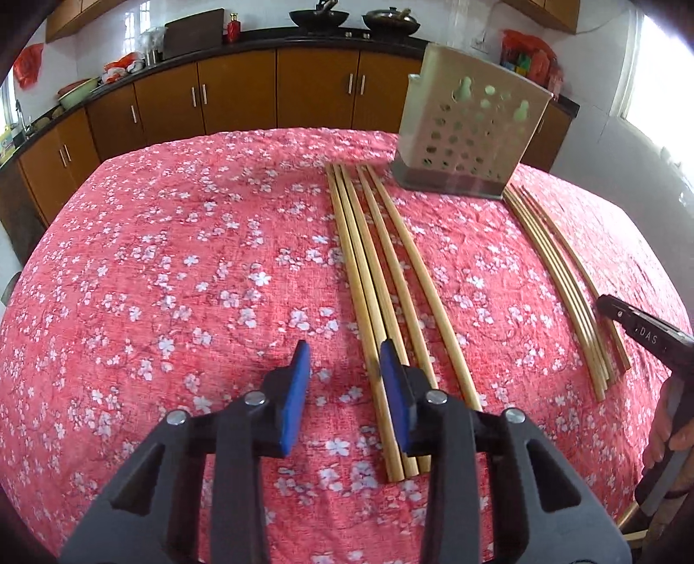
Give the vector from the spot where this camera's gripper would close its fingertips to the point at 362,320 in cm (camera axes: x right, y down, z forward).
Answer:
(0.9, -1.5, 1.4)

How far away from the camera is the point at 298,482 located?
0.093 metres

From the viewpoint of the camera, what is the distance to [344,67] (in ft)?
3.060

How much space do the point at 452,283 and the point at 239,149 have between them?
0.273 meters

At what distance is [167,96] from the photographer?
2.742 feet

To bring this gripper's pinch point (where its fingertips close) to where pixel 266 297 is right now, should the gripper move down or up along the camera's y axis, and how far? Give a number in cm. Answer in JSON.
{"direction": "up", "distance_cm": 2.6}

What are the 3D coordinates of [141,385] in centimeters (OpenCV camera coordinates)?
(-11.3, 5.6, 10.7)

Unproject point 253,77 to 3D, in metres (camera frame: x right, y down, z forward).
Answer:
(-0.422, -0.941, 0.898)

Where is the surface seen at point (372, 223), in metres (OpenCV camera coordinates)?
(0.020, -0.047, 0.204)

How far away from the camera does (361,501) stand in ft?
0.294

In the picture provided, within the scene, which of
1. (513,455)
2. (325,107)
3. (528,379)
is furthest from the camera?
(325,107)

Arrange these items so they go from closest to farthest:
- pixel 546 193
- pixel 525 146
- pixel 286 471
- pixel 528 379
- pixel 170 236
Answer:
pixel 286 471 < pixel 528 379 < pixel 170 236 < pixel 525 146 < pixel 546 193

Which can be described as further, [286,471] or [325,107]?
[325,107]

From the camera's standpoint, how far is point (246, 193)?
21.5 cm

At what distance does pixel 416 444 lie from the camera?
6.4 centimetres

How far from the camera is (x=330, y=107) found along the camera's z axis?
1097 millimetres

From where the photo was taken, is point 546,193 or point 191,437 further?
point 546,193

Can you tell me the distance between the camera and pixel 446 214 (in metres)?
0.223

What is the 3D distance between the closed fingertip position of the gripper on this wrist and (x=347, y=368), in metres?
0.008

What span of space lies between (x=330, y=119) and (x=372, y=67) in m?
0.354

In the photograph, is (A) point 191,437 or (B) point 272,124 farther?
(B) point 272,124

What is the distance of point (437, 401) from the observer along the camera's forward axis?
0.072 m

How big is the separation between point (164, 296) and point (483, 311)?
0.210 m

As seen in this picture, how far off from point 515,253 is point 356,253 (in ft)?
0.480

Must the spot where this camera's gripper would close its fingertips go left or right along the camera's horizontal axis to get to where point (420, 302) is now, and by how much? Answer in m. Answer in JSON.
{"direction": "right", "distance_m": 0.046}

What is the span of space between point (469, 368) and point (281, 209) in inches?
6.96

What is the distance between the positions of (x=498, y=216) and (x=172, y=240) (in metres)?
0.300
